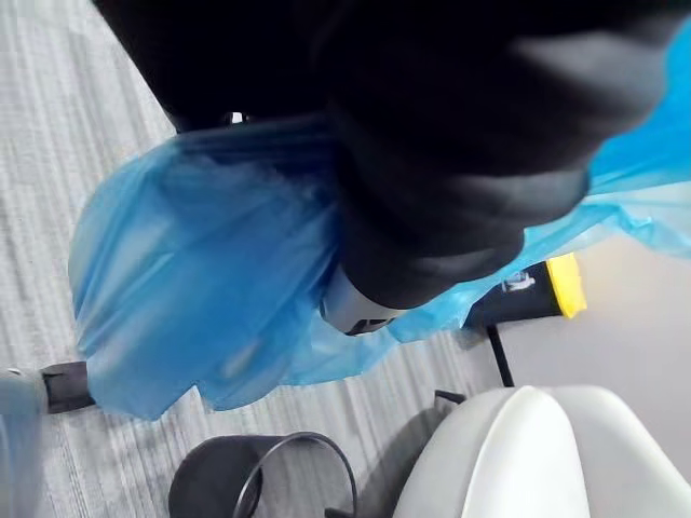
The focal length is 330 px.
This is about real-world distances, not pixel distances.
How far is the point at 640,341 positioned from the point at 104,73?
200.5 centimetres

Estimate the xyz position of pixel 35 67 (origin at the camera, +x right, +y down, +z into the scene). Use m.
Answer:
(-0.553, -0.353, 0.549)

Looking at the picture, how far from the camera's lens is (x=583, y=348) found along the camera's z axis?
1524mm

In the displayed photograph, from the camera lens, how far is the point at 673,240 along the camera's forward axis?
0.352 feet

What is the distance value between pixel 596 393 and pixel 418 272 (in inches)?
47.19

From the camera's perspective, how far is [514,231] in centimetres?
6.6

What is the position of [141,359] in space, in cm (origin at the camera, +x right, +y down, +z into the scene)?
(-7.2, 3.0, 11.0)

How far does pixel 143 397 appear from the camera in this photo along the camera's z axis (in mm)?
122

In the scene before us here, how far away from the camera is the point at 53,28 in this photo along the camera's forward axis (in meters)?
0.58

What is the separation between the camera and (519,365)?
171.7 centimetres

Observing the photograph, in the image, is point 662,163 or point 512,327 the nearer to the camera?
point 662,163

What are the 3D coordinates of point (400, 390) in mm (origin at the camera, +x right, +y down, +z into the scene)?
(152, 392, 1059)

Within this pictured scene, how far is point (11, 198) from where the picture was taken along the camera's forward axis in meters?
0.50

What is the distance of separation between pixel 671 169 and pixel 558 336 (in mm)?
1789

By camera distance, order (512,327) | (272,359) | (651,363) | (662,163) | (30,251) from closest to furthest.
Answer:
1. (662,163)
2. (272,359)
3. (30,251)
4. (651,363)
5. (512,327)

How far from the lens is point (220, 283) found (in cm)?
9.4

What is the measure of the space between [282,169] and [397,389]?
106.8 cm

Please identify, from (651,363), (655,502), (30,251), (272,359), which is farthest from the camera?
(651,363)

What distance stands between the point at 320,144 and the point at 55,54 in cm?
81.2

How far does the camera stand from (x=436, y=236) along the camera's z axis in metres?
0.06

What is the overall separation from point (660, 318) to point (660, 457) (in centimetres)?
69.5

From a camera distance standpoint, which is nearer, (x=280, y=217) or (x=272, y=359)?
(x=280, y=217)

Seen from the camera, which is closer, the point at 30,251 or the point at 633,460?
the point at 30,251
